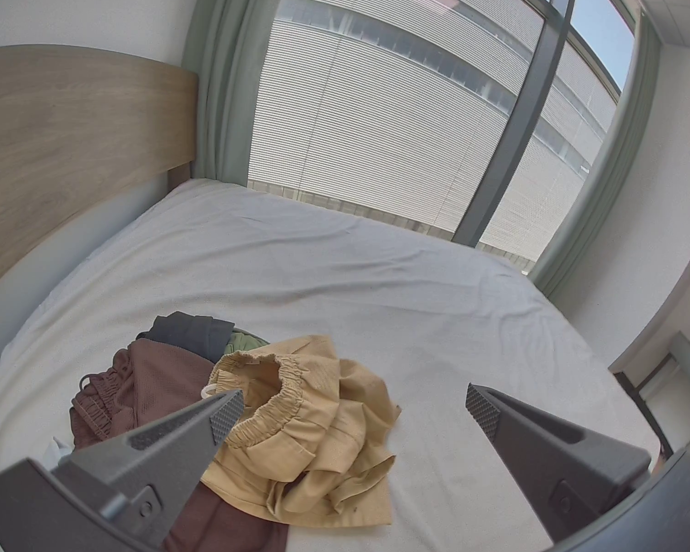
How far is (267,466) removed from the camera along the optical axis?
19.4cm

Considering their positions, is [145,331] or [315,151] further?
[315,151]

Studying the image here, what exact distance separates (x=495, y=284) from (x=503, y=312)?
25.4 centimetres

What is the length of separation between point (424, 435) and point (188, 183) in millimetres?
1182

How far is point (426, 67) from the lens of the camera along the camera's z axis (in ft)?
2.984

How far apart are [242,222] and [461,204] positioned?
4.235 feet

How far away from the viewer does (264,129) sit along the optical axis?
1.006 meters

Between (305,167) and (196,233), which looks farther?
(305,167)

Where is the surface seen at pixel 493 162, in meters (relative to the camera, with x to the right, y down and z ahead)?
(0.907, -0.693, 1.213)

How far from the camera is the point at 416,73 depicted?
927 mm

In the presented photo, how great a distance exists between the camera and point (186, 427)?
5.6cm

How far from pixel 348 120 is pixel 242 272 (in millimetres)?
936

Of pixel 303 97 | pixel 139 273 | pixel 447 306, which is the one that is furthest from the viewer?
pixel 303 97

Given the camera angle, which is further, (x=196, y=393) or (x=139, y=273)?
(x=139, y=273)

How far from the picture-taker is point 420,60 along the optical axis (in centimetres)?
89.0

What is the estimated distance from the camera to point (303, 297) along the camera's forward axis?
1.815ft

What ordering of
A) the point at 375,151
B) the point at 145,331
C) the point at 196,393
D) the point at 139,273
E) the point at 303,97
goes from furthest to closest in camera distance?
1. the point at 375,151
2. the point at 303,97
3. the point at 139,273
4. the point at 145,331
5. the point at 196,393

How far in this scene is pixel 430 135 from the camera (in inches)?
44.19

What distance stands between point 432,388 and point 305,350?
28.5cm

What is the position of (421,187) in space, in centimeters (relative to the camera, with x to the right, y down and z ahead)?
(44.2, -51.3, 129.0)

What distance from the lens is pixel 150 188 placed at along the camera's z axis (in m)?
0.690

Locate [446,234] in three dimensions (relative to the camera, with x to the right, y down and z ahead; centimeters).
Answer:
(67.6, -27.5, 148.6)

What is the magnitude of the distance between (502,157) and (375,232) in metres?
0.947
